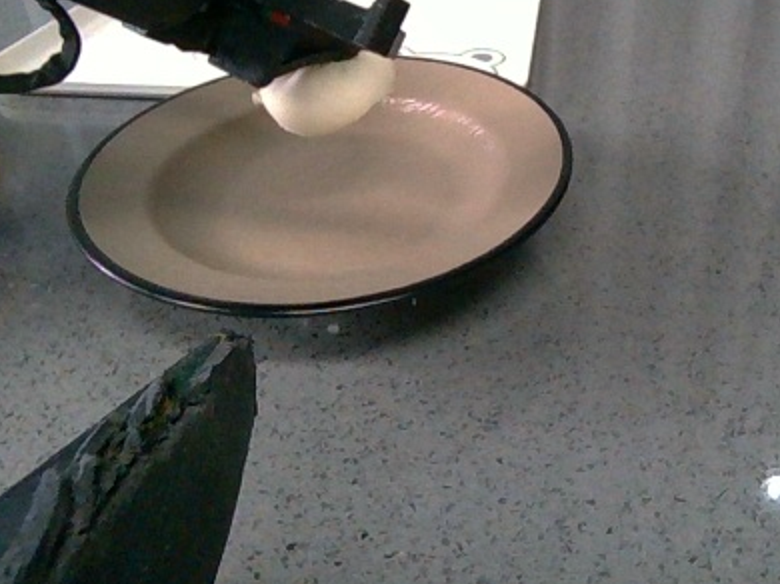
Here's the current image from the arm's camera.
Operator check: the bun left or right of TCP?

Left.

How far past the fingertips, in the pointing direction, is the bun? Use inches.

Roughly 8.1 inches.

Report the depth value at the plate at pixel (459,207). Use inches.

Roughly 14.9 inches.

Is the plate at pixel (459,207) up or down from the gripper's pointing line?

Down.

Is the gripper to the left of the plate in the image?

No.

